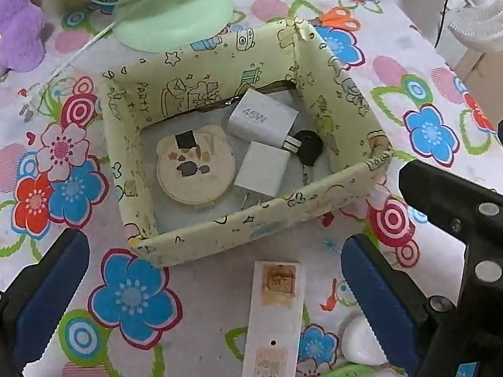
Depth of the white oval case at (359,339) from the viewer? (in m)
Approximately 0.215 m
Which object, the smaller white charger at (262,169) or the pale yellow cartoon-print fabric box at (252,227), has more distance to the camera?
The smaller white charger
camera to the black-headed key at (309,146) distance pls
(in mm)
Approximately 312 mm
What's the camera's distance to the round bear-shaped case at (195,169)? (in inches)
Approximately 11.7 in
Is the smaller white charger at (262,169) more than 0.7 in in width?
Yes
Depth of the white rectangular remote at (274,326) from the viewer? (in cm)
Approximately 22.6 cm
